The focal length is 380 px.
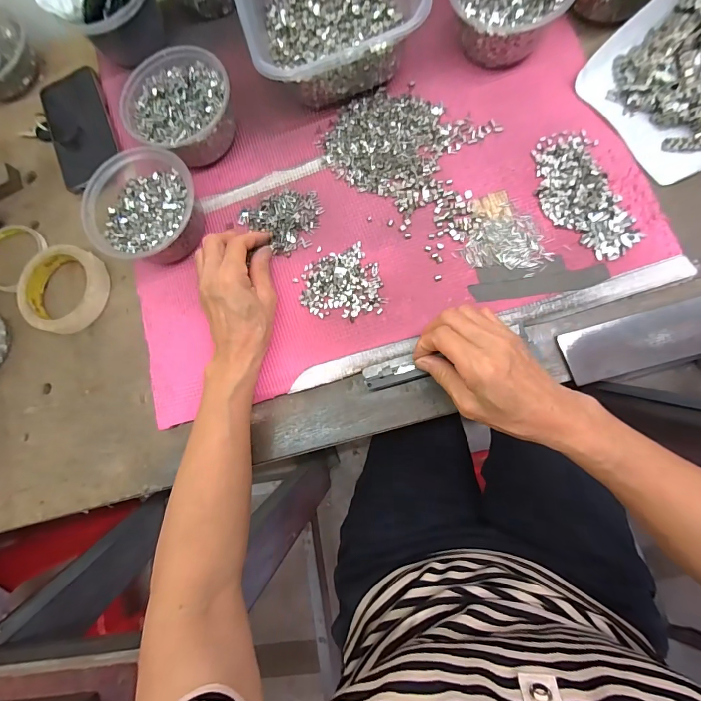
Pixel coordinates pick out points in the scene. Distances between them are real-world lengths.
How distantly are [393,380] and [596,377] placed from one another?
18.2cm

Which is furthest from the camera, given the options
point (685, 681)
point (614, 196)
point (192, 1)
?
point (192, 1)

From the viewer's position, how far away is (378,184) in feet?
1.30

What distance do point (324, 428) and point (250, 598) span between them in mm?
443

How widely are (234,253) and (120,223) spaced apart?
0.14m

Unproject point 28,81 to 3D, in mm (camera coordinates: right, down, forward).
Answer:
(-423, -353, 497)

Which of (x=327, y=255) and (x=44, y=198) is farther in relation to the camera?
(x=44, y=198)

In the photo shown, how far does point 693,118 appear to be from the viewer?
0.36 m

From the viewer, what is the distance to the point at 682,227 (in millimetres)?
361

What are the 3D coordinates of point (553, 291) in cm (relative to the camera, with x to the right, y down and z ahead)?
(19.1, -5.6, 35.6)

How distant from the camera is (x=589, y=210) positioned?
0.35 meters

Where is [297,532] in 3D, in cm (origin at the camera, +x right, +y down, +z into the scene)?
(-11.4, 39.2, 81.5)

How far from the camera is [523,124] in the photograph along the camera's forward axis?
1.262ft

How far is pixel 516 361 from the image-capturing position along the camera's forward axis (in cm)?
28.1

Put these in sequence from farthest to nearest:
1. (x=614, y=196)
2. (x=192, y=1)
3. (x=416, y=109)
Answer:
(x=192, y=1)
(x=416, y=109)
(x=614, y=196)

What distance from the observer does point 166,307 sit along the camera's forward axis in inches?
16.13

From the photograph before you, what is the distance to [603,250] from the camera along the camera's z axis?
1.154 ft

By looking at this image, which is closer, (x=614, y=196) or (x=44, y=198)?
(x=614, y=196)

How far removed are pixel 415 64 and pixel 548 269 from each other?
0.869ft

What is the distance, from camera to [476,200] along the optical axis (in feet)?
1.25

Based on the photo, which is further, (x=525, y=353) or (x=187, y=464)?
(x=187, y=464)

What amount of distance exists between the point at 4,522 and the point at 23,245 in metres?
0.33

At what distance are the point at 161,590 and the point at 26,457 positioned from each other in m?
0.25
